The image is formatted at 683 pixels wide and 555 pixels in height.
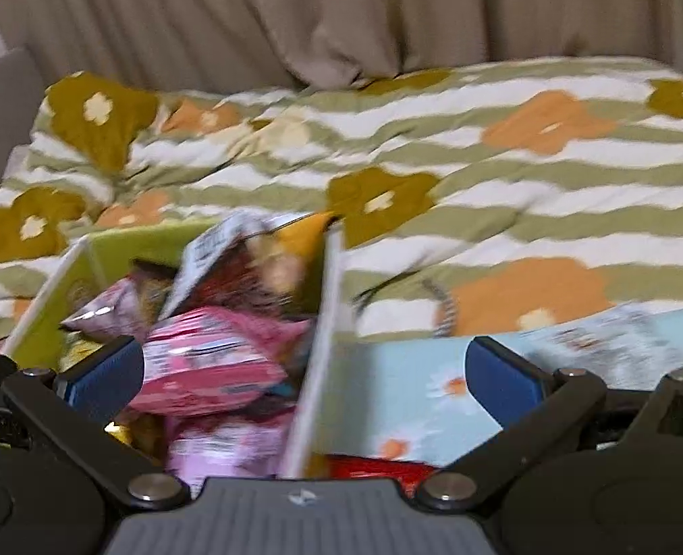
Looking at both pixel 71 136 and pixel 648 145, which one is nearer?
pixel 648 145

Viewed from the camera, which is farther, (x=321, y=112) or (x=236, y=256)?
(x=321, y=112)

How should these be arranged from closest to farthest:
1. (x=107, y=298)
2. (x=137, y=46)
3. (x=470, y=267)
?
1. (x=107, y=298)
2. (x=470, y=267)
3. (x=137, y=46)

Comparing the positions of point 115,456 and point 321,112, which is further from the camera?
point 321,112

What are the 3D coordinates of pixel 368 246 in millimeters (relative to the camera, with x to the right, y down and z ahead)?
(42, -50, 797)

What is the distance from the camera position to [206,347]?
0.283m

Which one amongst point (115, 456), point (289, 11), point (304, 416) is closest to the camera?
point (115, 456)

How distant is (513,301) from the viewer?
2.184ft

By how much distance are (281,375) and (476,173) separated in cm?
68.1

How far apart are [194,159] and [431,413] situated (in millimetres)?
890

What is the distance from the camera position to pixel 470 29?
1.220 m

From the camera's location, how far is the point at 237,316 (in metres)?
0.318

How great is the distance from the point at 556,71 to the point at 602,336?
96.7cm

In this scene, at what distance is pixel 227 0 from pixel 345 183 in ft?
2.368

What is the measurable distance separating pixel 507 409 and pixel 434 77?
3.983ft

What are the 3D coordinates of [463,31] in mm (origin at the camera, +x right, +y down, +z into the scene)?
(343, -657, 1220)

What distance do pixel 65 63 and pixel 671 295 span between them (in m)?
1.724

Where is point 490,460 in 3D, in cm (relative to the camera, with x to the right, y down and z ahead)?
(2.2, 2.7, 6.7)

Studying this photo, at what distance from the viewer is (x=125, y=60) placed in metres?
1.375

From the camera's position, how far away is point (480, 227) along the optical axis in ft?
2.506

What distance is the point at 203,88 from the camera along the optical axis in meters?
1.451

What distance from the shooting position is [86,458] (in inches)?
2.47

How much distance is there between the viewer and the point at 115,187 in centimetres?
111.8
